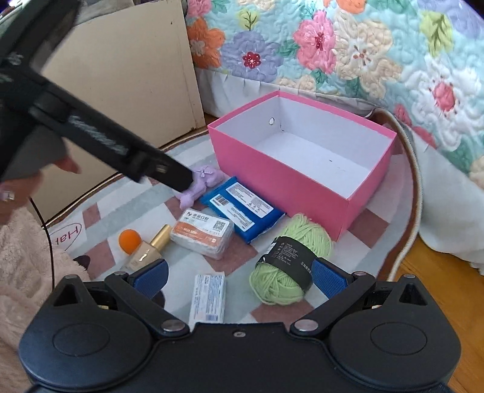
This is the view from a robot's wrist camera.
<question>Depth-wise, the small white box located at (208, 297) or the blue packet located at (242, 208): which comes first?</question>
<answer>The small white box</answer>
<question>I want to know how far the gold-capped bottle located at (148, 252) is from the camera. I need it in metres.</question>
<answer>0.320 m</answer>
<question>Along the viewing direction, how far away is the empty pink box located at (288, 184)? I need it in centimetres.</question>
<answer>31.4 cm</answer>
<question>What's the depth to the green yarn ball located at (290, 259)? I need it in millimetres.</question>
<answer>256 mm</answer>
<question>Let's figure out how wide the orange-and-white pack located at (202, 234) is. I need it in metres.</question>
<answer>0.061 m</answer>
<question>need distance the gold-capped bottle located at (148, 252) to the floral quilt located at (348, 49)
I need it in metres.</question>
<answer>0.482 m</answer>
